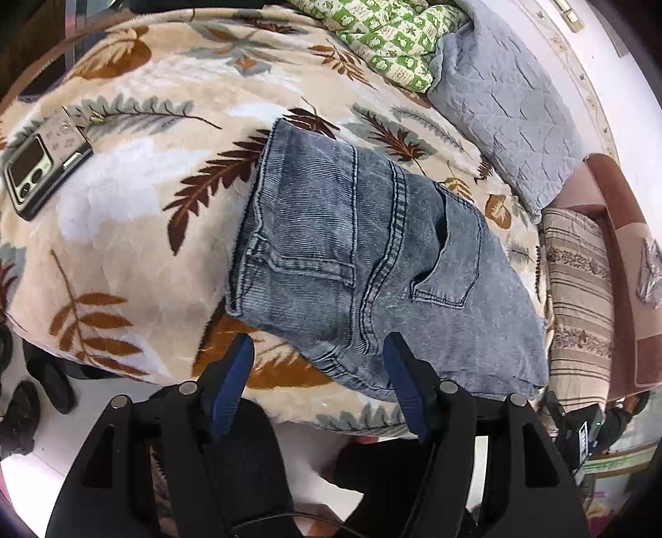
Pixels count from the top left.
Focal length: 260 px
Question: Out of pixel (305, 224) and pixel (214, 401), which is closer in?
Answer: pixel (214, 401)

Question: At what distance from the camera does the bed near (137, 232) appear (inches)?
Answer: 5.7 inches

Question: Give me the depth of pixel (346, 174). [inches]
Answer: 7.0 inches

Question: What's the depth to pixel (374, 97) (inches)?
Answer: 13.7 inches

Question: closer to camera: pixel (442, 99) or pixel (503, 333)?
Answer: pixel (503, 333)

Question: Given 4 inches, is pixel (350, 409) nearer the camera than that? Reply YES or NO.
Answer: NO

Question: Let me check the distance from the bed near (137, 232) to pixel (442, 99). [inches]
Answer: 24.3 inches

